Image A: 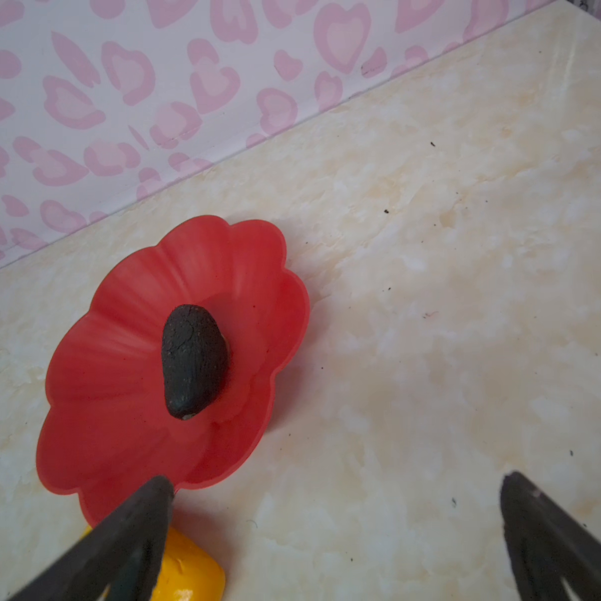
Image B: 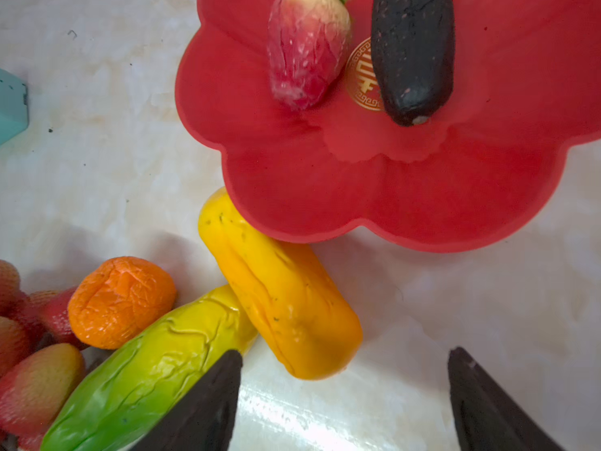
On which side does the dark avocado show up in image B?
Right
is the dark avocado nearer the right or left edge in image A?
Left
